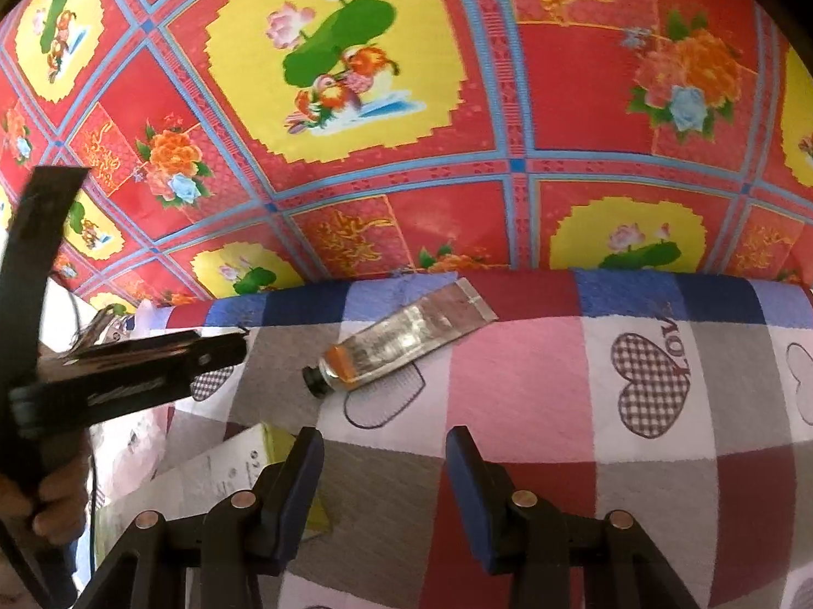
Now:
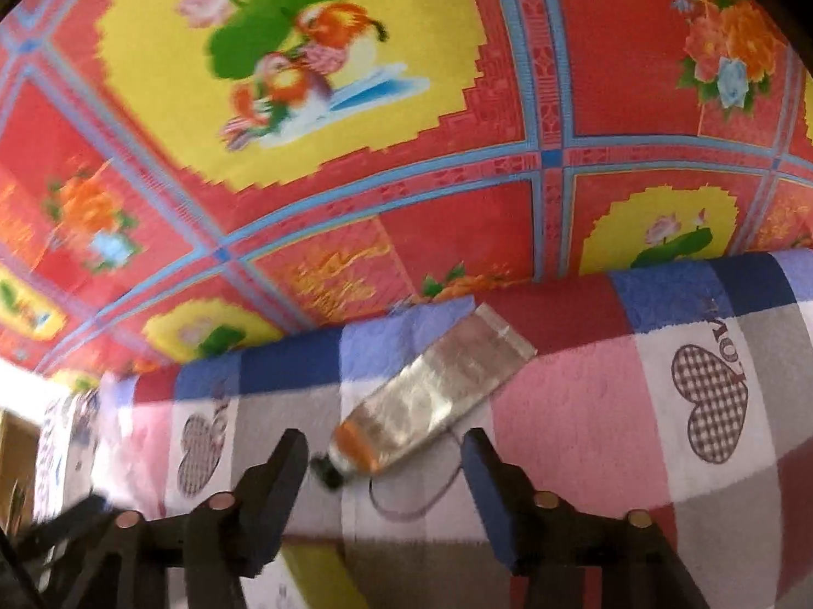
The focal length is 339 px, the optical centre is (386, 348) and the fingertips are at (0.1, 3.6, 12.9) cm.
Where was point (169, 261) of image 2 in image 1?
[229, 206]
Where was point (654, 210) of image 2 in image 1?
[615, 218]
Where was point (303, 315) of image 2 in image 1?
[324, 267]
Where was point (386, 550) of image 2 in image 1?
[345, 452]
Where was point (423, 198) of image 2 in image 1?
[420, 186]
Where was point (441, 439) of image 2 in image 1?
[407, 368]
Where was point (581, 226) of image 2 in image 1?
[547, 224]
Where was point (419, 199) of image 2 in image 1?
[417, 186]
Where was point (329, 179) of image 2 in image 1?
[354, 164]
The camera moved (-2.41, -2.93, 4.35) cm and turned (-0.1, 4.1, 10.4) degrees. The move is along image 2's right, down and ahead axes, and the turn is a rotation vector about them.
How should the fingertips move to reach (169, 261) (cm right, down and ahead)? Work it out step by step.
Match in image 1: (229, 206)
Lens distortion: too large to triangulate
Depth ≈ 14.4 cm
Right of the camera ≈ -11.2 cm
Down from the camera ≈ -4.5 cm
From the fingertips = (right, down, depth) − fingertips = (-11.2, -4.5, 14.4) − (0.1, 3.6, 12.9) = (-11.3, -8.1, 1.5) cm
Is that point where the fingertips would close? no
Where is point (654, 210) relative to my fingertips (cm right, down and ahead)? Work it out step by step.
Match in image 1: (615, 218)
Lens distortion: too large to triangulate
Depth ≈ 11.1 cm
Right of the camera ≈ 12.6 cm
Down from the camera ≈ -6.5 cm
From the fingertips = (right, down, depth) − fingertips = (12.6, -6.5, 11.1) − (0.1, 3.6, 12.9) = (12.5, -10.1, -1.8) cm
Is that point where the fingertips would close? no
